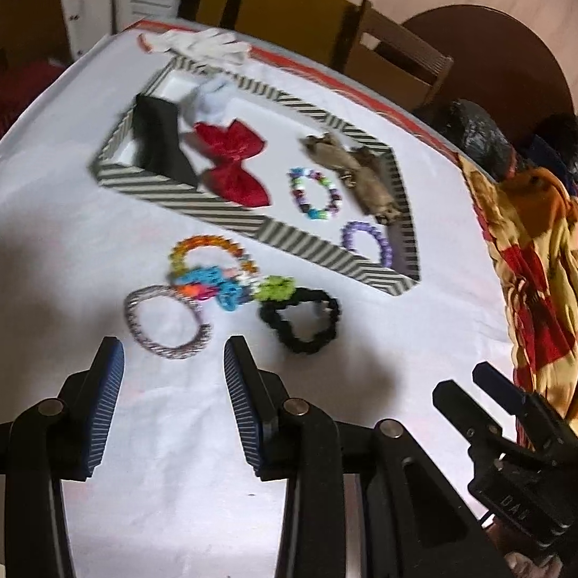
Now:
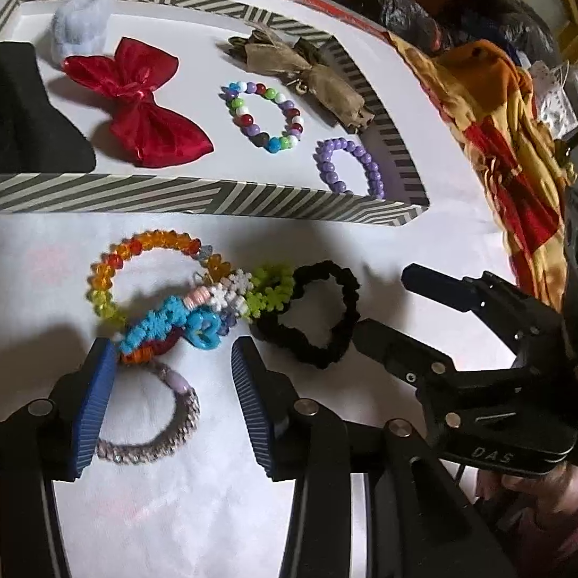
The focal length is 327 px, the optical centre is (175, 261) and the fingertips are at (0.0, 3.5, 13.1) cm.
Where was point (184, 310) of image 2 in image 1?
[221, 276]
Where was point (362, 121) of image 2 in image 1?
[389, 215]
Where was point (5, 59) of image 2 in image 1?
[160, 110]
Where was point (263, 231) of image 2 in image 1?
[285, 261]
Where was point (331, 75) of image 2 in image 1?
[373, 177]
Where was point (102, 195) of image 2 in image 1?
[196, 205]
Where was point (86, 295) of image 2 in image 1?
[169, 255]
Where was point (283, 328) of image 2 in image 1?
[279, 318]
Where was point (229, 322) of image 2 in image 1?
[245, 295]
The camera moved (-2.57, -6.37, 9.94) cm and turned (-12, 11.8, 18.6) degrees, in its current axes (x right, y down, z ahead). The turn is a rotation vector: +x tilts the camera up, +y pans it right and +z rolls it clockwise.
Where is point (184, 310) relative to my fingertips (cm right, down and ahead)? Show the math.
In image 1: (221, 276)
Lens distortion: small
Corrected for the turn = (221, 276) rotated by (12, -11.8, -18.6) degrees = (146, 203)
Parallax in y = 203 − 310 = -107 px
Pixels from centre = 203 − 261 = -58 px
Depth = (focal length × move down − pixels from centre × move ahead) ÷ parallax = (327 × (-6.37) − (-58) × 9.94) ÷ (-107) = (-2082.99 − (-576.52)) ÷ (-107) = -1506.47 ÷ (-107) = 14.1 cm
Right of the camera = (x − centre x) × depth ÷ focal length = (184 − 175) × 14.1 ÷ 327 = 0.4 cm
Down from the camera = (y − centre y) × depth ÷ focal length = (310 − 261) × 14.1 ÷ 327 = 2.1 cm
From the fingertips = (right, down, depth) − fingertips = (0.4, 2.1, 14.1) − (0.0, 3.5, 13.1) = (0.4, -1.4, 1.0) cm
Between the fingers? maybe
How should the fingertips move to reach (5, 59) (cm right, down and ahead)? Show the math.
In image 1: (160, 110)
Lens distortion: too large to triangulate
Depth ≈ 13.9 cm
Right of the camera ≈ -9.5 cm
Down from the camera ≈ -11.3 cm
From the fingertips = (right, down, depth) − fingertips = (-9.5, -11.3, 13.9) − (0.0, 3.5, 13.1) = (-9.5, -14.8, 0.8) cm
Between the fingers? no
